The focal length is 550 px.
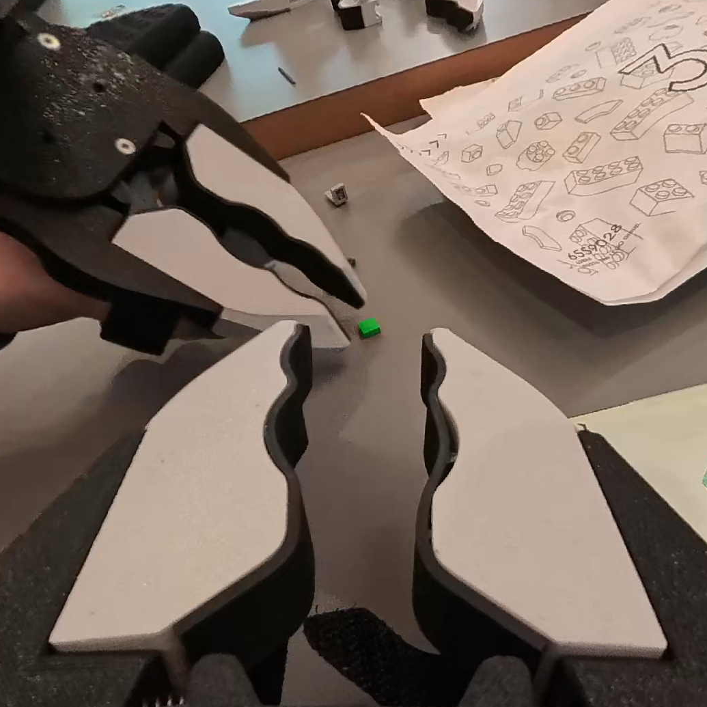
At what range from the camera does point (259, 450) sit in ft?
0.289

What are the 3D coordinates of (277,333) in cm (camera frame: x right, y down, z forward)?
(-1.6, -0.4, 11.9)

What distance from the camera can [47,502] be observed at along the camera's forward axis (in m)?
0.219

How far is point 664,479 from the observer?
6.45 inches

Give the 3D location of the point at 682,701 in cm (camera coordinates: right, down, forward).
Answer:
(3.4, 3.6, 5.5)

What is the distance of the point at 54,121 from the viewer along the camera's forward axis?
0.585 ft

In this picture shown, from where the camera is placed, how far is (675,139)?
0.212m

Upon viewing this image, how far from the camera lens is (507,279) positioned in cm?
24.3

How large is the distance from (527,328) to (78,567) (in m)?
0.188

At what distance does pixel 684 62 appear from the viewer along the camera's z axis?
234 millimetres

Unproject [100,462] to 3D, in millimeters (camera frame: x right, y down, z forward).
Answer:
(-39, 17, 86)

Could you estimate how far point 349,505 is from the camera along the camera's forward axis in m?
0.186

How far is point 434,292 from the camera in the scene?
249 millimetres
